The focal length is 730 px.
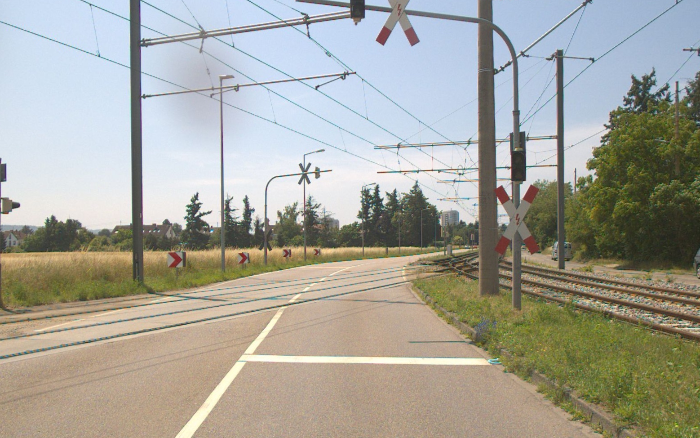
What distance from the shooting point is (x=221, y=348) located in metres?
9.98

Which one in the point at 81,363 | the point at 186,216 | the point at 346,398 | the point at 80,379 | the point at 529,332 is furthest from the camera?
the point at 186,216

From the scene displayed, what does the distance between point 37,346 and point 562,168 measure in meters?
38.0

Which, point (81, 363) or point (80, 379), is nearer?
point (80, 379)

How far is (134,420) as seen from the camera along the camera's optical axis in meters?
6.19

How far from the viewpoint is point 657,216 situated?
4673cm

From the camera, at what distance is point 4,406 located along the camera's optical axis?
641 cm

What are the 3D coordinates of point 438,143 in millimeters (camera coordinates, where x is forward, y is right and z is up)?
(45312, 5482, 4452)

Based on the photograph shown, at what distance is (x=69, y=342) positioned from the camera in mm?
10516

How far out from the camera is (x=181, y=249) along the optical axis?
1211 inches

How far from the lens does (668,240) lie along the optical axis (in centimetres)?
4583

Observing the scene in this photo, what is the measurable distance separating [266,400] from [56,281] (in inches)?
585

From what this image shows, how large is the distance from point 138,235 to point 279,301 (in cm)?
706

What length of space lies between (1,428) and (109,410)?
3.00ft

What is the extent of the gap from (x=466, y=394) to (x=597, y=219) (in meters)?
47.2

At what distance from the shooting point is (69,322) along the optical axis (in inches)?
532

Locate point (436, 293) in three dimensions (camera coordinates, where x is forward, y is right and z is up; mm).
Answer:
(17760, 2098, -1736)

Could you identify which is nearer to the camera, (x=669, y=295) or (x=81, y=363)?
(x=81, y=363)

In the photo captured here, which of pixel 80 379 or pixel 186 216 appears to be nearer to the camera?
pixel 80 379

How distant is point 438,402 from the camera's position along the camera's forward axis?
688 centimetres

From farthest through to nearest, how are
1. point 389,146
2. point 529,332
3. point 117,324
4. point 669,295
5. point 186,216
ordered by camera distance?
point 389,146 → point 186,216 → point 669,295 → point 117,324 → point 529,332

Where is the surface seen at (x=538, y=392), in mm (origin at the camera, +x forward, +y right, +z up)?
(7429, 1921, -1690)

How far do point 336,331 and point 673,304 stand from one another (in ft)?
34.4
